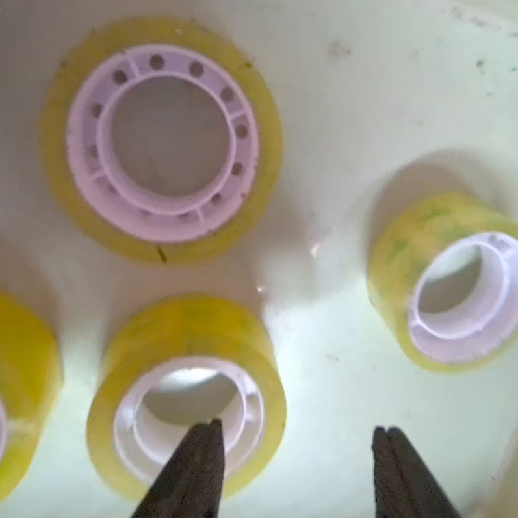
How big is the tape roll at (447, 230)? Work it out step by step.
Real span ≈ 4.5 cm
Edge pixels: (391, 223), (513, 335)
Apparent span = √((513 - 391)² + (335 - 223)²) = 166 px
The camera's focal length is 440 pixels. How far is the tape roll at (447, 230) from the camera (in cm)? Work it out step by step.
Depth = focal length × real span / apparent span = 440 × 4.5 / 166 = 11.9 cm
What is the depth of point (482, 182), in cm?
12.2
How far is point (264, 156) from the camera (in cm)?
9.5
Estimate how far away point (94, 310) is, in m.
0.107
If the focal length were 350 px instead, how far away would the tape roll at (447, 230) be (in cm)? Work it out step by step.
Depth = focal length × real span / apparent span = 350 × 4.5 / 166 = 9.5 cm
